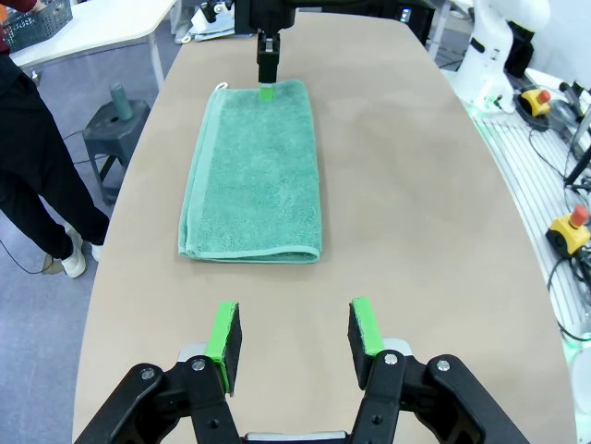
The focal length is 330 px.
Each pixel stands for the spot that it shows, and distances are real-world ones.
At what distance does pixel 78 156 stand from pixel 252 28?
1778 mm

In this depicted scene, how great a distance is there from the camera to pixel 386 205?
436mm

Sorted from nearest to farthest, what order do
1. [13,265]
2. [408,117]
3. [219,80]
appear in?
[408,117], [219,80], [13,265]

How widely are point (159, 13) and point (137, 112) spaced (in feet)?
1.722

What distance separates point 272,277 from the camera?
1.222 feet

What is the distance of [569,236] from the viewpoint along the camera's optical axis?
20.64 inches

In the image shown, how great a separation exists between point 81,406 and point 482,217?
0.565m

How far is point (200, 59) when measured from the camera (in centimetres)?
64.3

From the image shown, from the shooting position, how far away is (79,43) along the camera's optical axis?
2.481 feet

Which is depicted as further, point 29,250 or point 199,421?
point 29,250

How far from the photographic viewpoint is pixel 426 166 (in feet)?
1.582

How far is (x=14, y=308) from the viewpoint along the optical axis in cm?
116.3

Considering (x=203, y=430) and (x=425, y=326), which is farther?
(x=425, y=326)

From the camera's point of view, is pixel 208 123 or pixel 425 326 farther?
pixel 208 123

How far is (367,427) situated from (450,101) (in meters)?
0.674

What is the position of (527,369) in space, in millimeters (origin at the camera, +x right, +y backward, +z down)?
(284, -310, 170)

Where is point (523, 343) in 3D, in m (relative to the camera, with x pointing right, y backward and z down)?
(0.284, -0.329, 0.142)

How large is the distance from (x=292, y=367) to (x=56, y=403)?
1.283m

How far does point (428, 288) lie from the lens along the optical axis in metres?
0.371

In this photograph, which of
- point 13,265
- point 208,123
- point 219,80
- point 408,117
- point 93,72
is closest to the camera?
point 208,123

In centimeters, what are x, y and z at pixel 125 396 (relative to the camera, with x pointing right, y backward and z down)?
(-5.0, -8.2, 4.9)

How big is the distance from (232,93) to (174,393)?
0.555m

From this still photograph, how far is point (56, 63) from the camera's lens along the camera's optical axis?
7.951 feet
